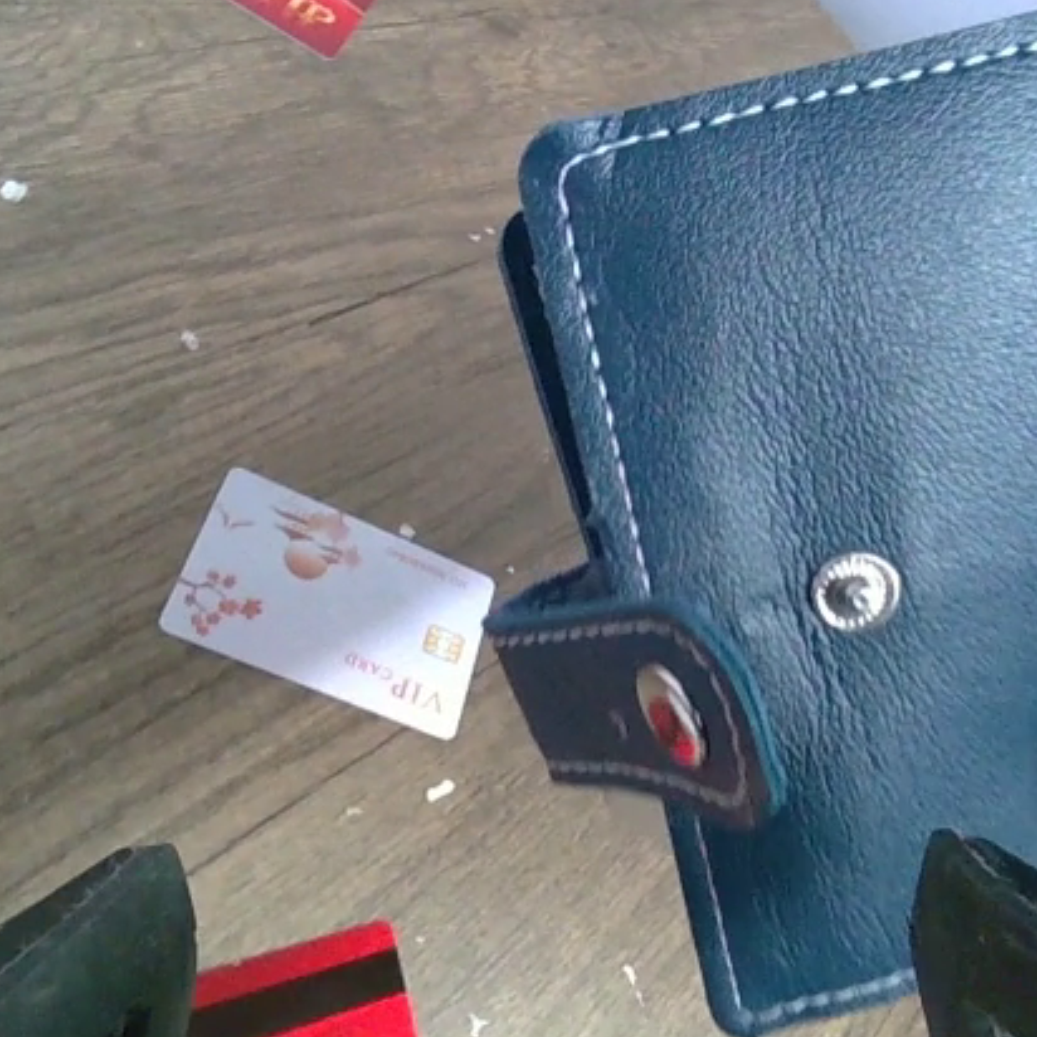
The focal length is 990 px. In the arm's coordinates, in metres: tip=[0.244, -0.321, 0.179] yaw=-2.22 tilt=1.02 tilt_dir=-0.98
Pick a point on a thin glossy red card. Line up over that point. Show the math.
Thin glossy red card: pixel (300, 1035)
Where the gripper would land: (220, 1009)
Error right in the image ≈ 0.019 m
Error up in the image ≈ -0.004 m
Image right, in the arm's axes = (cos(yaw), sin(yaw)) = (cos(-2.22), sin(-2.22)) = (-0.605, -0.797)
Image up, in the arm's axes = (-sin(yaw), cos(yaw)) = (0.797, -0.605)
Move = error right * image right + error up * image up = 0.019 * (-0.605, -0.797) + (-0.004) * (0.797, -0.605) = (-0.015, -0.013) m
Target = tip + move = (0.244, -0.321) + (-0.015, -0.013) = (0.229, -0.334) m
Distance to move = sqrt((-0.015)^2 + (-0.013)^2) = 0.01985 m
Lined up before the move (within 0.02 m)? 0.01985 < 0.02, so yes
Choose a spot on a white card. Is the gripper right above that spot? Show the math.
White card: pixel (295, 590)
Where the gripper would land: (220, 1009)
Error right in the image ≈ 0.004 m
Error up in the image ≈ 0.107 m
Image right, in the arm's axes = (cos(yaw), sin(yaw)) = (cos(-2.22), sin(-2.22)) = (-0.605, -0.797)
Image up, in the arm's axes = (-sin(yaw), cos(yaw)) = (0.797, -0.605)
Move = error right * image right + error up * image up = 0.004 * (-0.605, -0.797) + 0.107 * (0.797, -0.605) = (0.083, -0.068) m
Target = tip + move = (0.244, -0.321) + (0.083, -0.068) = (0.327, -0.389) m
Distance to move = sqrt(0.083^2 + (-0.068)^2) = 0.107 m
Lined up (within 0.02 m)? 0.107 >= 0.02, so no
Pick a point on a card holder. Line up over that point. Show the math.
Card holder: pixel (882, 325)
Where the gripper would land: (220, 1009)
Error right in the image ≈ 0.017 m
Error up in the image ≈ 0.049 m
Image right, in the arm's axes = (cos(yaw), sin(yaw)) = (cos(-2.22), sin(-2.22)) = (-0.605, -0.797)
Image up, in the arm's axes = (-sin(yaw), cos(yaw)) = (0.797, -0.605)
Move = error right * image right + error up * image up = 0.017 * (-0.605, -0.797) + 0.049 * (0.797, -0.605) = (0.029, -0.043) m
Target = tip + move = (0.244, -0.321) + (0.029, -0.043) = (0.273, -0.364) m
Distance to move = sqrt(0.029^2 + (-0.043)^2) = 0.052 m
Lined up before the move (within 0.02 m)? 0.052 >= 0.02, so no
